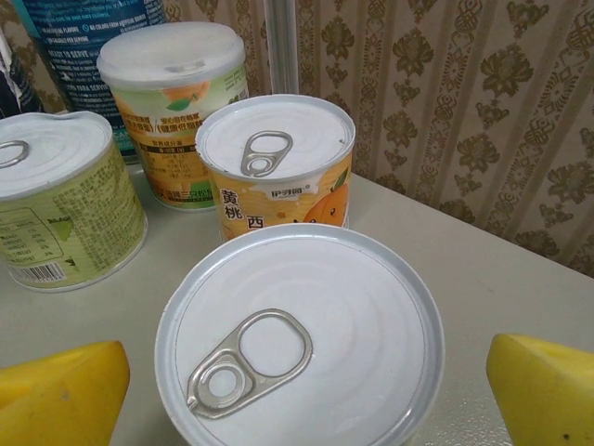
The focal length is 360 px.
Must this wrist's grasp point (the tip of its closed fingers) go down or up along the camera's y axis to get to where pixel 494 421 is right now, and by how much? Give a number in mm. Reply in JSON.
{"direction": "down", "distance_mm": 38}

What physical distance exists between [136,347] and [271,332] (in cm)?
9.4

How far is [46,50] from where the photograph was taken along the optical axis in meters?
0.211

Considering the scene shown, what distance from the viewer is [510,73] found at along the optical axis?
0.502 m

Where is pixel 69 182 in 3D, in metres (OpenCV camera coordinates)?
(-0.098, -0.017, 0.152)

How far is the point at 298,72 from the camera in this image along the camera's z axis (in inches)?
28.78

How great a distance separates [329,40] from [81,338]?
0.634m

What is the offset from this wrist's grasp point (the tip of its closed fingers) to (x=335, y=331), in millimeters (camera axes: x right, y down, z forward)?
(8, -6, 2)

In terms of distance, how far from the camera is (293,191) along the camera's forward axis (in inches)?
5.98

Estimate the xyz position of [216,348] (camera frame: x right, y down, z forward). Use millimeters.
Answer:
(-21, 32, 92)

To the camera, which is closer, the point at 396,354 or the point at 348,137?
the point at 396,354

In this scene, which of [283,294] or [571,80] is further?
[571,80]

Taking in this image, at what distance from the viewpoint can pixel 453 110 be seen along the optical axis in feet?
1.901

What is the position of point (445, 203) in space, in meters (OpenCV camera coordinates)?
(0.279, -0.038, 0.690)

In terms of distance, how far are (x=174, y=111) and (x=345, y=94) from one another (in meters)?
0.567

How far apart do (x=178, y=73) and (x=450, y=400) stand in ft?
0.602

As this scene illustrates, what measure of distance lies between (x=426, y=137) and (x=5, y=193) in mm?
617

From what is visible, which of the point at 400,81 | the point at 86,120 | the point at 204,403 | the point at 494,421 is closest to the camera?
the point at 204,403

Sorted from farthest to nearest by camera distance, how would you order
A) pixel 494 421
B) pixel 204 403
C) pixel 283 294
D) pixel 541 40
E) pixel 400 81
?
pixel 400 81
pixel 541 40
pixel 494 421
pixel 283 294
pixel 204 403

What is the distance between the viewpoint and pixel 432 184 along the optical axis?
685 millimetres

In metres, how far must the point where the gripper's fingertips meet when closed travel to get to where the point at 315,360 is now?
0.005

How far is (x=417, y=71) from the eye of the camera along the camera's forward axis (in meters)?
0.580

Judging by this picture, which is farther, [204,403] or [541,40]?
[541,40]

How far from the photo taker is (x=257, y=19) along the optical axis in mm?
644

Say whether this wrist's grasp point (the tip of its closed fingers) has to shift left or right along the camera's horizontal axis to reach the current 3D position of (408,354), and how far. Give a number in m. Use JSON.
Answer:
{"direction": "right", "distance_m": 0.026}

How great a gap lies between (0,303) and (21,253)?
0.037 meters

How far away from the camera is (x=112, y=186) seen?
6.84 inches
